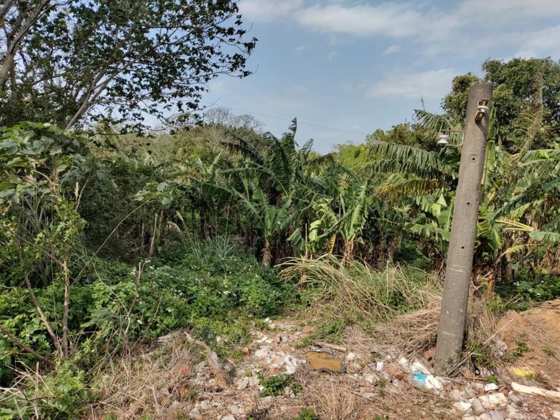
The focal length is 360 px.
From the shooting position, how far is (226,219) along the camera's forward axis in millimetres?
10156

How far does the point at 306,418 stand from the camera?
316cm

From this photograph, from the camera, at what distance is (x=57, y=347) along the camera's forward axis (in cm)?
365

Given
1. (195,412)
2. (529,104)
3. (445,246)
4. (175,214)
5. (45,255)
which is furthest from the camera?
(529,104)

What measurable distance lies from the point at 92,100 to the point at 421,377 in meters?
7.51

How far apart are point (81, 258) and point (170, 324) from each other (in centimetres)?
141

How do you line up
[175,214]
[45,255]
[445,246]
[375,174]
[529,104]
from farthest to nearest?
[529,104] > [175,214] > [375,174] > [445,246] > [45,255]

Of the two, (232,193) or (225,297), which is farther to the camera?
(232,193)

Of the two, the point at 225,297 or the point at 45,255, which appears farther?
the point at 225,297

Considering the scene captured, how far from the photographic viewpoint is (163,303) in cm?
470

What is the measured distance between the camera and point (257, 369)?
13.3ft

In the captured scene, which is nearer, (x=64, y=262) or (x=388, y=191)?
(x=64, y=262)

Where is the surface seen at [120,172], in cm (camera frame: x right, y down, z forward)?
(-328, -77, 730)

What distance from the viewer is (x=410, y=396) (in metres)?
3.59

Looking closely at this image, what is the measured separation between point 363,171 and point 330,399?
5.22m

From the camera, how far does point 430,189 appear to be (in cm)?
659

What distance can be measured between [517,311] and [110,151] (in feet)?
27.2

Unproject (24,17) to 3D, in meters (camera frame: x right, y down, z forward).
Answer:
(-4.51, -3.39, 6.27)

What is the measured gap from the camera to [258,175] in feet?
26.2

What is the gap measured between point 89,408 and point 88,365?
567 mm

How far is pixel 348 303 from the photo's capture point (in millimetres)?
5277

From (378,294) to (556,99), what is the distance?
45.3 ft

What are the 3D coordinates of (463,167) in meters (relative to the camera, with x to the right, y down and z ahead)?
(1.97, -0.45, 3.82)
